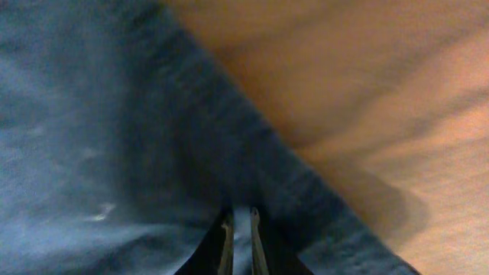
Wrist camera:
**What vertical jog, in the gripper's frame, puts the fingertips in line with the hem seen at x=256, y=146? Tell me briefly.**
3.3 centimetres up in the tool frame.

